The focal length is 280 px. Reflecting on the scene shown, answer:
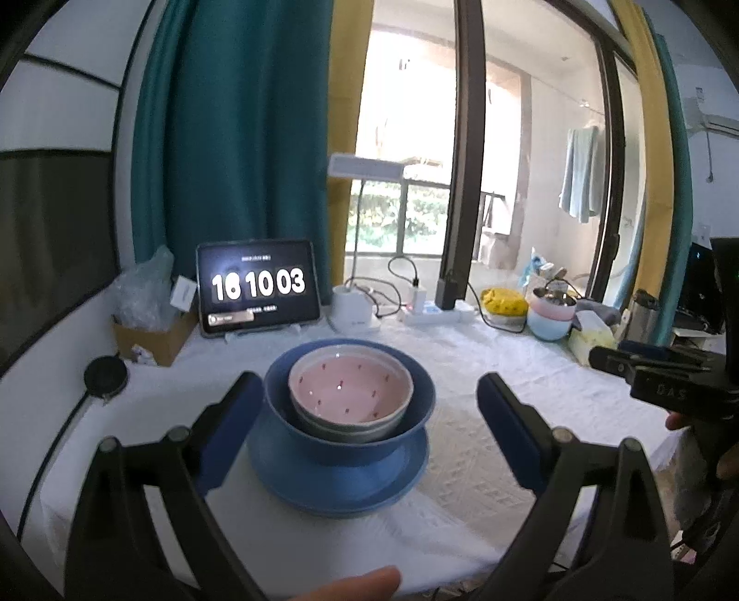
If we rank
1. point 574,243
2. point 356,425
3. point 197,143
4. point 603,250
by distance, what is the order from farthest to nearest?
point 574,243, point 603,250, point 197,143, point 356,425

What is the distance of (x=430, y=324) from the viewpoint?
2.112ft

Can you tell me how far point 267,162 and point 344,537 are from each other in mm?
625

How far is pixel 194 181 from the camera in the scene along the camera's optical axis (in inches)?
18.38

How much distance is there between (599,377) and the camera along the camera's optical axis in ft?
1.381

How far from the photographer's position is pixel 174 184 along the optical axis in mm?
461

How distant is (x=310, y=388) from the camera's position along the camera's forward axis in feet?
0.958

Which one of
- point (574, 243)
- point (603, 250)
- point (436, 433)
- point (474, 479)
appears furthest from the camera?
point (574, 243)

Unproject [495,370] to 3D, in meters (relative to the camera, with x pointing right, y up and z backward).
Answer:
(0.238, -0.133, -0.475)

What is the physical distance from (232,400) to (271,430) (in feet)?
0.691

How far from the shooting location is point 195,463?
6.4cm

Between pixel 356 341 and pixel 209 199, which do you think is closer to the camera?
pixel 356 341

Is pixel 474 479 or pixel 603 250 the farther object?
pixel 603 250

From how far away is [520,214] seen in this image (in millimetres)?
2178

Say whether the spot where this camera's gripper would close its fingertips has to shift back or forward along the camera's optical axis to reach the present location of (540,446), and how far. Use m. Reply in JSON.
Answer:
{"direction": "back", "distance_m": 0.065}

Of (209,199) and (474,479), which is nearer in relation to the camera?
(474,479)

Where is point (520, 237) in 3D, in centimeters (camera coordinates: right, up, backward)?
(139.2, 55.3, -226.3)

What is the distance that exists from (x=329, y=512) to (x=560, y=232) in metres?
2.866

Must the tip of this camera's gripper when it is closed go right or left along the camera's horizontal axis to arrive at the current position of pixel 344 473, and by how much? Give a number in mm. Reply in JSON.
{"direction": "left", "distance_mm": 23}

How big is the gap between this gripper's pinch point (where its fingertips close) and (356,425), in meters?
0.113

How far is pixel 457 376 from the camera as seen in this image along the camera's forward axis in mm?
458

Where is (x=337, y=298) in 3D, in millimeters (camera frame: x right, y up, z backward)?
(-62, 0, -594)

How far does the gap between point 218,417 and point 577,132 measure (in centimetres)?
245.2

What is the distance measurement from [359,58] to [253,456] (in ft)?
2.285

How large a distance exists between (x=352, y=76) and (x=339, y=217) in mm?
317

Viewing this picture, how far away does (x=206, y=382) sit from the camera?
371 mm

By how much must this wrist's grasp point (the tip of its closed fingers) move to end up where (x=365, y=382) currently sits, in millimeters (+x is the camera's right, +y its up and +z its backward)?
(-2, -62, -188)
